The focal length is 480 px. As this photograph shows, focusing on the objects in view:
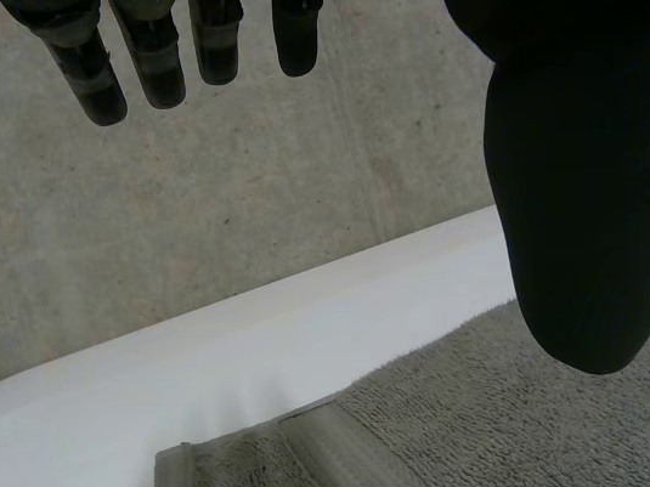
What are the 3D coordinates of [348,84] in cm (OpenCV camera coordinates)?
(3.2, -22.2, 67.2)

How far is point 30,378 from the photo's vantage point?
1.761ft

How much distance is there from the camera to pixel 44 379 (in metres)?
0.514

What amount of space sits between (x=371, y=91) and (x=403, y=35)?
9.4 centimetres

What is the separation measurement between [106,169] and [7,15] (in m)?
0.201

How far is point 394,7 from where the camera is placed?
68.0cm

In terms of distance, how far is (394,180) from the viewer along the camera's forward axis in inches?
27.81

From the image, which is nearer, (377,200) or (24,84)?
(24,84)

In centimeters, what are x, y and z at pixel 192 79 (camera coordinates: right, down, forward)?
(-16.9, -20.9, 60.9)

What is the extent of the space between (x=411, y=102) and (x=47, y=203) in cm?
50.7

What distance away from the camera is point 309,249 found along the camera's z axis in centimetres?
67.8

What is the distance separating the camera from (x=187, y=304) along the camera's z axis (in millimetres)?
636

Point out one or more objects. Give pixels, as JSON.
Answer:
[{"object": "cloth", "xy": [469, 447]}]

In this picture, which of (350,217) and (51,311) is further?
(350,217)

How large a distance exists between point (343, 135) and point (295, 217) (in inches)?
5.30

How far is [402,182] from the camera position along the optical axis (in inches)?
27.97

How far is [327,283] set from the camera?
23.22 inches
